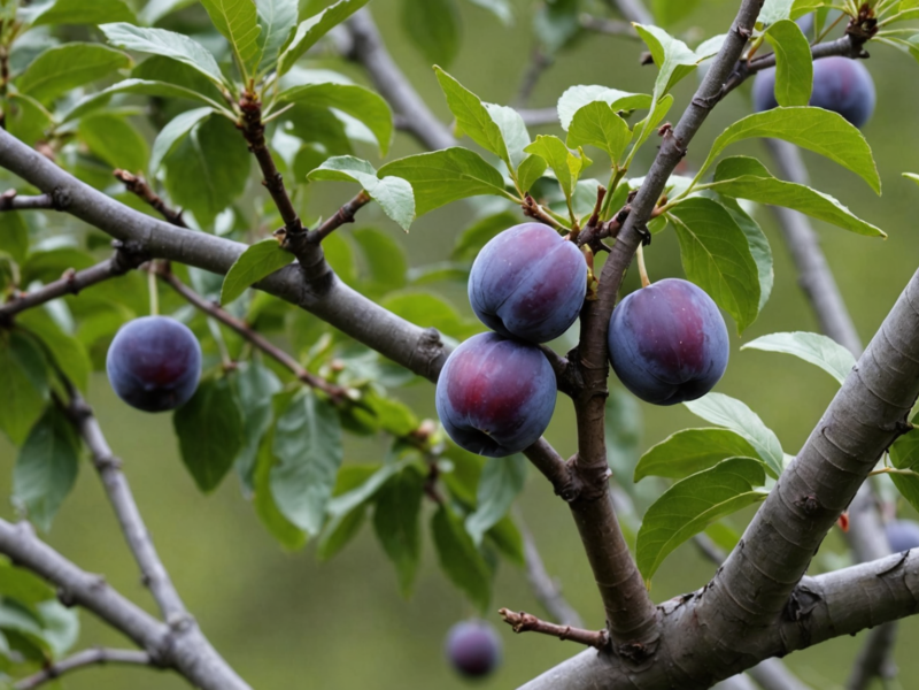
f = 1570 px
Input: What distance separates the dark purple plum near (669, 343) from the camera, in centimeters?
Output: 57.3 cm
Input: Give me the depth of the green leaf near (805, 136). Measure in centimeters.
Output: 58.0 cm
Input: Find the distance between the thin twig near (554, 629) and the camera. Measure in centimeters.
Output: 61.1 cm
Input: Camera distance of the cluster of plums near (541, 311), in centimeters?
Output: 56.2 cm
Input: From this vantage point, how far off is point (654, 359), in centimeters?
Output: 57.3 cm
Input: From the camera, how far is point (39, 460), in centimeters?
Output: 91.4 cm
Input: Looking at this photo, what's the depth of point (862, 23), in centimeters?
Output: 68.9 cm
